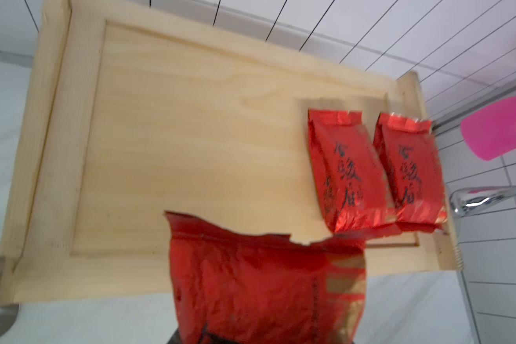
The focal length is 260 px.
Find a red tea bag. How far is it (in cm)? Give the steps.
Location: (354, 197)
Opposite edges: (336, 111), (361, 228)
Size in the image = sqrt((361 - 336)**2 + (228 - 111)**2) = 120 px
True size ~ 9.0 cm
Distance = focal length * true size / size in the image = 260 * 9.0 / 120 = 19.5 cm
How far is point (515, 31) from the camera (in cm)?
40.3
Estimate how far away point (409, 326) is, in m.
0.46
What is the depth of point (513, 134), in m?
0.42
